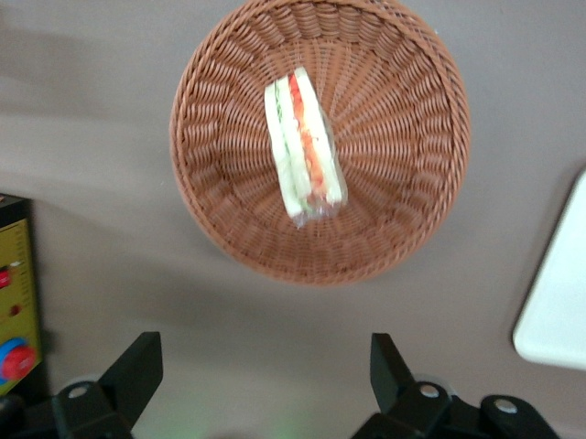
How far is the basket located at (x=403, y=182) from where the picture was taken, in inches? 15.4 inches
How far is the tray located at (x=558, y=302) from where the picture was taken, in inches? 17.3 inches
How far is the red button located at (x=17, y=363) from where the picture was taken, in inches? 17.8 inches
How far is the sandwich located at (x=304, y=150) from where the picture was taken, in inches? 11.9 inches
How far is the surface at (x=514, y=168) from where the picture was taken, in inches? 15.4 inches
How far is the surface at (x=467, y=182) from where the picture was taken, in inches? 15.8 inches
